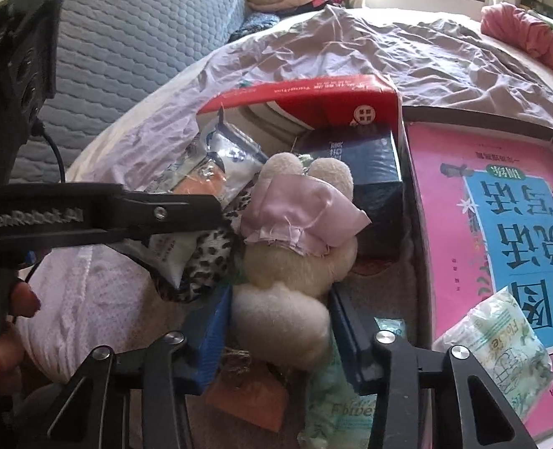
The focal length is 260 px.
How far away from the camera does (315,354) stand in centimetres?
9.2

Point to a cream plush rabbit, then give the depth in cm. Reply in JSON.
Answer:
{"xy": [296, 228], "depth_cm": 11.0}

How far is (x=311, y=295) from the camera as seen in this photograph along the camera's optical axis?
104 mm

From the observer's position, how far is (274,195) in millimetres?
121

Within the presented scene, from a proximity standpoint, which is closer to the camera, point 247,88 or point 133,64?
point 247,88

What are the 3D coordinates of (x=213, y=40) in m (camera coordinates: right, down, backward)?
(-0.298, -0.856, -0.951)

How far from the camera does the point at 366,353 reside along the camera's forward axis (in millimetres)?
72

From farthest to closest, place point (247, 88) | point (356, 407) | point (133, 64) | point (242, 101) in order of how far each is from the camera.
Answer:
point (133, 64) > point (247, 88) > point (242, 101) > point (356, 407)

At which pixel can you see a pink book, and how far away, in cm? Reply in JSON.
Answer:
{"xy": [446, 203], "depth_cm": 16.9}

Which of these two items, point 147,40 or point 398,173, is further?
point 147,40

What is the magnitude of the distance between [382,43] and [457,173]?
1.557 ft

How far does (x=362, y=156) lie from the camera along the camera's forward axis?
0.479 feet

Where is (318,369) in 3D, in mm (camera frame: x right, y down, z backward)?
(20, 70, -108)

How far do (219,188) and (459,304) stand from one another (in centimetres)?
15.8

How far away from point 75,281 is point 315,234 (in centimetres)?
26.2

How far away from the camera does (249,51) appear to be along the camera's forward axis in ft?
1.783

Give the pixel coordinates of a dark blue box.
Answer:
(354, 170)

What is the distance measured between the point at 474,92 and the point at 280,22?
4.463 ft

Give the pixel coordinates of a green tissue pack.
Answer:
[500,345]

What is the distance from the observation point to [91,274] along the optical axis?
0.702ft

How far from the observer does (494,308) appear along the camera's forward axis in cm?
9.2
